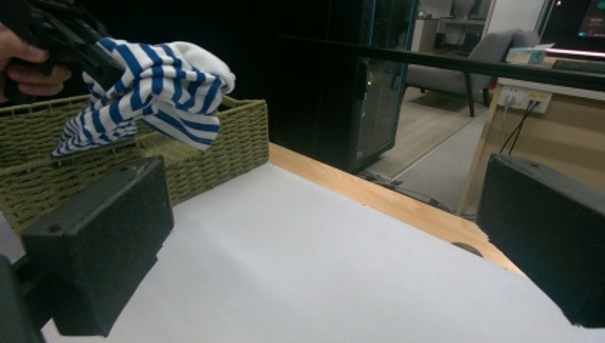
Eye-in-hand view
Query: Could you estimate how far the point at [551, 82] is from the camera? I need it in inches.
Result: Maybe 33.1 inches.
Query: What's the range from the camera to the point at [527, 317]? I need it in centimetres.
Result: It's roughly 31.1 centimetres from the lens.
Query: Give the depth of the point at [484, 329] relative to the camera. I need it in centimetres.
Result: Depth: 30.1 centimetres.
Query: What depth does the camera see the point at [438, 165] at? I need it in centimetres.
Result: Looks like 204.3 centimetres.
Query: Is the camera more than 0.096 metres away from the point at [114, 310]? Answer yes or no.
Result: No.
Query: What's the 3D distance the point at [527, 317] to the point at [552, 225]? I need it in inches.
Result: Somewhere around 13.0 inches.
